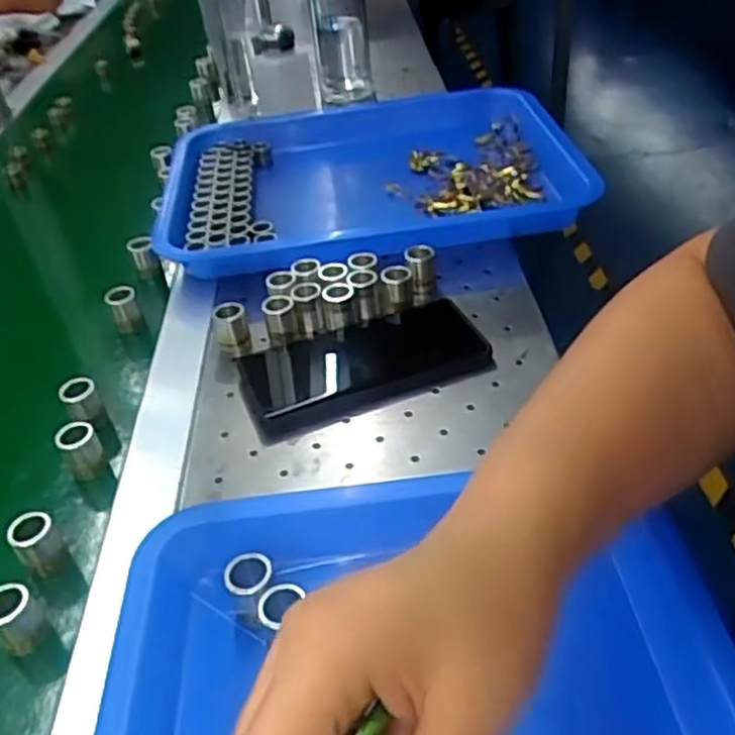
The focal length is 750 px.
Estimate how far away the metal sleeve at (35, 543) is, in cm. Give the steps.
Edge pixels: (18, 515), (56, 569)
Actual size parallel to the image plane ~ 3.6 cm
Apparent size = sqrt((56 - 18)**2 + (569 - 515)**2) = 66 px
Depth = focal length * actual size / apparent size = 750 * 3.6 / 66 = 40.9 cm
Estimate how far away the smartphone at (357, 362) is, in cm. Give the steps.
Edge pixels: (246, 406), (477, 329)
Actual size parallel to the image plane ~ 16.8 cm
Apparent size = sqrt((477 - 246)**2 + (406 - 329)**2) = 243 px
Depth = focal length * actual size / apparent size = 750 * 16.8 / 243 = 51.9 cm
